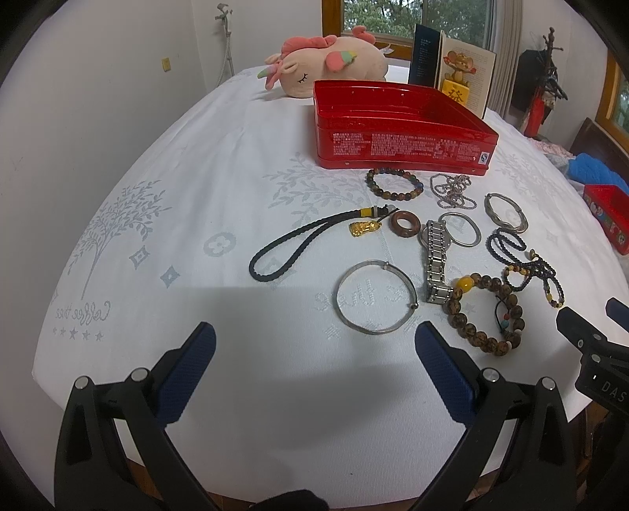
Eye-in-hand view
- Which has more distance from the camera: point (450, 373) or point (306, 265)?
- Point (306, 265).
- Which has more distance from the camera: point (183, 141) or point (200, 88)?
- Point (200, 88).
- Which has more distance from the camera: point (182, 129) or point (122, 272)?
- Point (182, 129).
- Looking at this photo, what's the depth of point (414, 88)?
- 36.0cm.
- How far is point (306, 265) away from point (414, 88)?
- 43.0cm.
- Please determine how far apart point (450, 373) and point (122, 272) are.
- 29.6cm.
